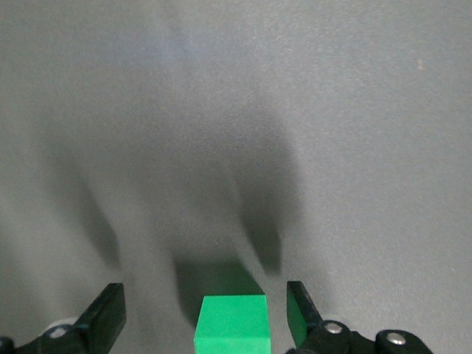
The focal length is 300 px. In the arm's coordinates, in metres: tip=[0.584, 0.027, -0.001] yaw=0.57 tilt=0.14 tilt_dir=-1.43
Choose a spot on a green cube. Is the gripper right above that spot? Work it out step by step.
Green cube: at (232, 344)
Where the gripper would land: (206, 304)
Error right in the picture ≈ 0.014 m
Error up in the picture ≈ 0.000 m
Picture right, in the arm's axes = (cos(yaw), sin(yaw)) = (cos(0.57), sin(0.57)) = (0.842, 0.540)
Picture up, in the arm's axes = (-sin(yaw), cos(yaw)) = (-0.540, 0.842)
Move = error right × picture right + error up × picture up = 0.014 × (0.842, 0.540) + 0.000 × (-0.540, 0.842) = (0.012, 0.008) m
Goal = tip + move = (0.584, 0.027) + (0.012, 0.008) = (0.596, 0.035) m
Length of the move = √(0.012² + 0.008²) = 0.014 m
Lined up (within 0.02 m)? 0.014 < 0.02, so yes
